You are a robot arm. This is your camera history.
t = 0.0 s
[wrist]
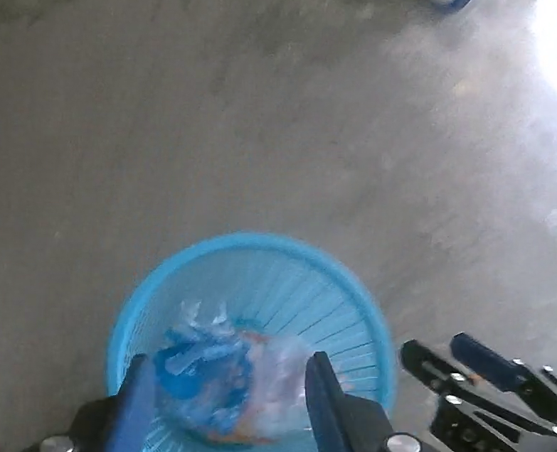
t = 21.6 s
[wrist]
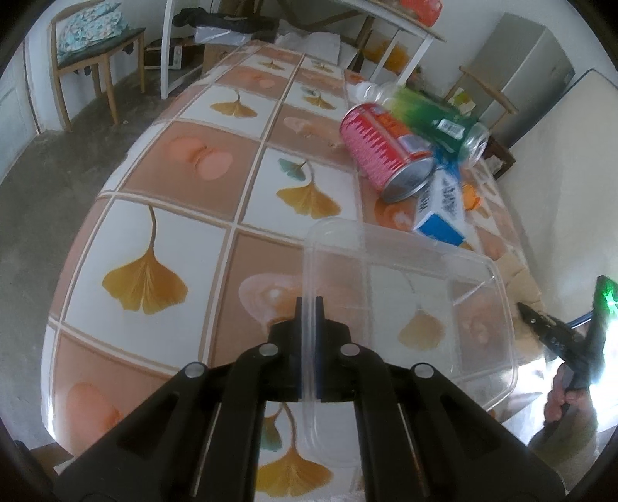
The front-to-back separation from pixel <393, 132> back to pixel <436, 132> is 7 cm.
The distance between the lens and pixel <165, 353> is 10 cm.
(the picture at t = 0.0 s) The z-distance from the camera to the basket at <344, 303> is 40 cm.
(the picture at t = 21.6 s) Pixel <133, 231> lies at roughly 12 cm from the camera.
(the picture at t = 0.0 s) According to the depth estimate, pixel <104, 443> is 8 cm from the camera.
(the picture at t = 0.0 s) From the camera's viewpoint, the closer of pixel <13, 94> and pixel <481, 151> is pixel <13, 94>.
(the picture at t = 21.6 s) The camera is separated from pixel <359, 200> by 21 cm.
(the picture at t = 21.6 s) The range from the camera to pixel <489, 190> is 39 cm.
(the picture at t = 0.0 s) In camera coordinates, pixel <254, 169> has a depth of 68 cm.
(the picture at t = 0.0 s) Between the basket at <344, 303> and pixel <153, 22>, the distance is 67 cm.
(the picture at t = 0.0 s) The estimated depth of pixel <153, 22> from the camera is 77 cm.
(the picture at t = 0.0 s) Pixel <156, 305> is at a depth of 38 cm.
